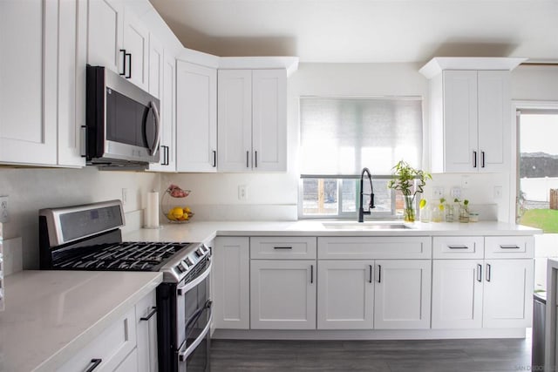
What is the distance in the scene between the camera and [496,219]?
3254mm

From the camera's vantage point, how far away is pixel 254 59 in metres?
2.84

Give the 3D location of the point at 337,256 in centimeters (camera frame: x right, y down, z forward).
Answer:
(45, 54, 263)

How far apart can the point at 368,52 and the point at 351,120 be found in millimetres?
607

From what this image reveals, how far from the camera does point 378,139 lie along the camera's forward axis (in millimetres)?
3264

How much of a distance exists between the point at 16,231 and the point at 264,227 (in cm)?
164

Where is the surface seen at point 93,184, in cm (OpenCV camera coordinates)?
(-110, -1, 206)

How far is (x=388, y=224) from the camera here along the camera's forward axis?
3148 millimetres

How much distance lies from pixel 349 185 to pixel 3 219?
264 cm

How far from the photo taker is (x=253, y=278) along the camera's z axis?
2629 millimetres

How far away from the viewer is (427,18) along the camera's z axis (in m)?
2.59

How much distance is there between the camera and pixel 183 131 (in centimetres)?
263

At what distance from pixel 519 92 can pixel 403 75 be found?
3.71 ft

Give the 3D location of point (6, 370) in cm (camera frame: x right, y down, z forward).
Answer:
(-57, 38, 72)

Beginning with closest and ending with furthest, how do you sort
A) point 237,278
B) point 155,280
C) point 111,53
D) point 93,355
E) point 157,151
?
point 93,355 → point 155,280 → point 111,53 → point 157,151 → point 237,278

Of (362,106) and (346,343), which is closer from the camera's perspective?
(346,343)

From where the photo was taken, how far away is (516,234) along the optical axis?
8.71 ft

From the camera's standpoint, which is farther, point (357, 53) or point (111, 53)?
point (357, 53)

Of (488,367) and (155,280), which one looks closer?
(155,280)

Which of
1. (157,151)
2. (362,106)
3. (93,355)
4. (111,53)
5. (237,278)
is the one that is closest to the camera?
(93,355)

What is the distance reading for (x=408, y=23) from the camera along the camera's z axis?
2.66 metres

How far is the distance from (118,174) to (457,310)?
270cm

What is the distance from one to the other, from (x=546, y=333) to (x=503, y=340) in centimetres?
119
